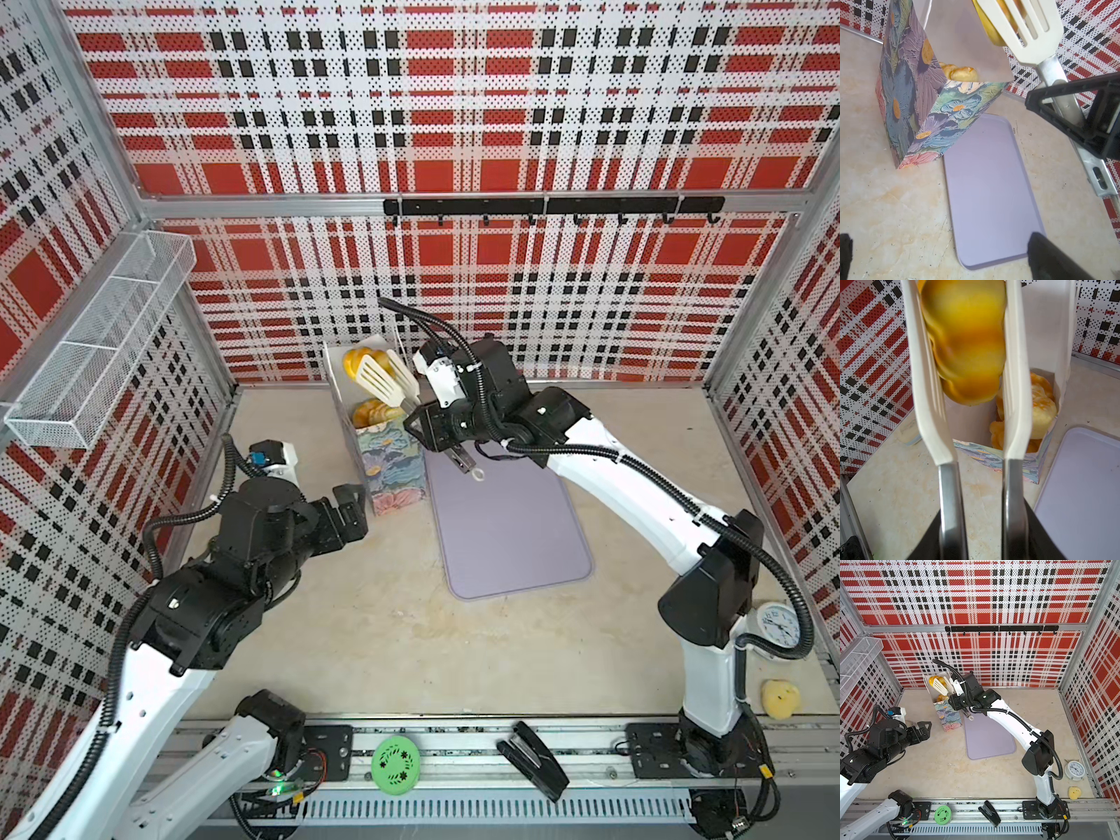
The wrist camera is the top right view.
- If I'm looking through this camera, how far away is the bag at <910, 98>?
- about 10 in
- If I'm looking through this camera, how far away is the spot at <938, 95>?
- about 8 in
- If I'm looking through this camera, how far away is the spot at <972, 242>?
- about 16 in
- If I'm looking through this camera, how far away is the spot at <868, 6>?
- about 18 in
- If I'm looking through this camera, how far away is the spot at <1030, 105>?
- about 8 in
- If I'm looking through this camera, how far away is the spot at <862, 121>?
- about 15 in
- So how far away from us is the spot at <1053, 278> in this picture?
- about 3 in
- how far away is the spot at <886, 126> from the camera in this shot
- about 15 in
